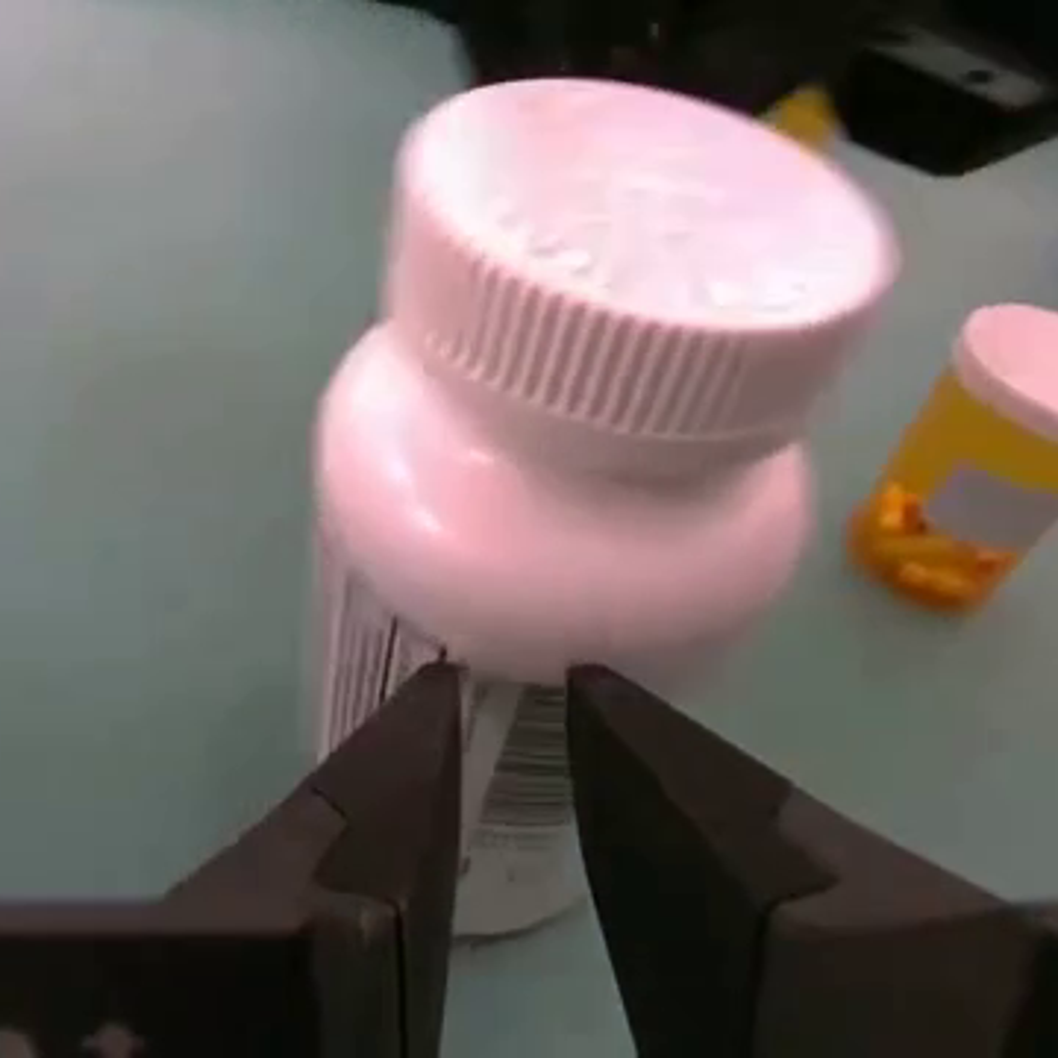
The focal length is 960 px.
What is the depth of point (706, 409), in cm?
8.9
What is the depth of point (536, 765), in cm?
12.2
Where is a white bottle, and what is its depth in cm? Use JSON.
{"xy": [642, 274], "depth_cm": 8.6}
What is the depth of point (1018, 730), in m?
0.222
